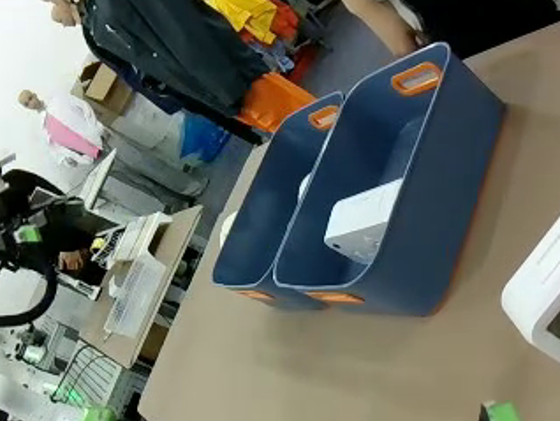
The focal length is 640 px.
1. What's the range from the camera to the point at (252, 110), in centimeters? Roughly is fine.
241 cm from the camera.
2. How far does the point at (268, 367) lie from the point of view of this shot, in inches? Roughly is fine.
32 in, roughly.
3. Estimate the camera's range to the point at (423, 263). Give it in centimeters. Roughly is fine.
The camera is 57 cm from the point at (423, 263).
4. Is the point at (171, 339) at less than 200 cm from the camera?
Yes.
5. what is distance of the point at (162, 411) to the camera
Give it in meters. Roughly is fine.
Roughly 1.10 m.
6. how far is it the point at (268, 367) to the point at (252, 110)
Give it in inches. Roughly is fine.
Estimated: 67 in.
